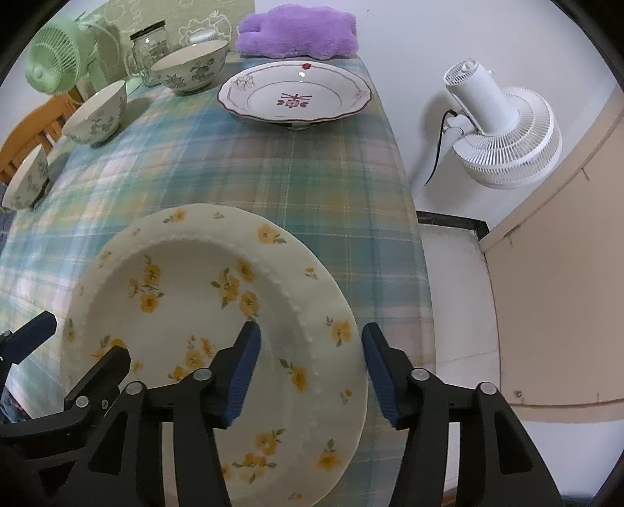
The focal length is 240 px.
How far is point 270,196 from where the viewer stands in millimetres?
189

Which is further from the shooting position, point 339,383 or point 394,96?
point 394,96

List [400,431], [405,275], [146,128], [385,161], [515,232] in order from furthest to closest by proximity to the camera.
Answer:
[515,232] → [146,128] → [385,161] → [405,275] → [400,431]

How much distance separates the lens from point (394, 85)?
0.438 meters

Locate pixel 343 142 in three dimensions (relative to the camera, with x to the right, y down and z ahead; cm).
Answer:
(3.3, -12.5, 21.9)

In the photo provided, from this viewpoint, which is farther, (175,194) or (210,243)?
(175,194)

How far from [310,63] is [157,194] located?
266 mm

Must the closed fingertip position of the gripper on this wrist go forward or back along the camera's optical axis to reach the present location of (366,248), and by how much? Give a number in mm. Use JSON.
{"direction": "forward", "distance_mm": 46}

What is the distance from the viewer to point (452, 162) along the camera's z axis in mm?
661

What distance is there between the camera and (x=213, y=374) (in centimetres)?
7.4

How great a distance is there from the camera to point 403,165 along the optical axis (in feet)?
0.712

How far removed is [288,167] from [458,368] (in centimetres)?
102.2

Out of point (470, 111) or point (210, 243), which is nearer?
point (210, 243)

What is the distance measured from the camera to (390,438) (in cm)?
12.6

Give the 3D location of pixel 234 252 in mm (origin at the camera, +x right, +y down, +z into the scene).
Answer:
(-41, -8, 124)

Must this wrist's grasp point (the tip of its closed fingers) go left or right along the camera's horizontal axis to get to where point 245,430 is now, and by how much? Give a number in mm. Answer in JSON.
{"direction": "left", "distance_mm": 37}

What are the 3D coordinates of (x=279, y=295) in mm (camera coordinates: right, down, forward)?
(-15, 14, 116)

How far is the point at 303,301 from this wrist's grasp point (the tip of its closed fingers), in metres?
0.026

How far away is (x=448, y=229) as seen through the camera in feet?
3.424

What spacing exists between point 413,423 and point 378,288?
0.359 ft

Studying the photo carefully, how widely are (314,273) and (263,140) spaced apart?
17.1cm

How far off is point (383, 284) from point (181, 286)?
0.448ft

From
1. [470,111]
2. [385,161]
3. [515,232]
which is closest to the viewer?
[385,161]

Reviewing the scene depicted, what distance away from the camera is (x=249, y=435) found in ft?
0.345

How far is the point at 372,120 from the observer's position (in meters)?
0.239

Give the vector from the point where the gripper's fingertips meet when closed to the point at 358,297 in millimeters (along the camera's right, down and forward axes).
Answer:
(32, -15, 32)
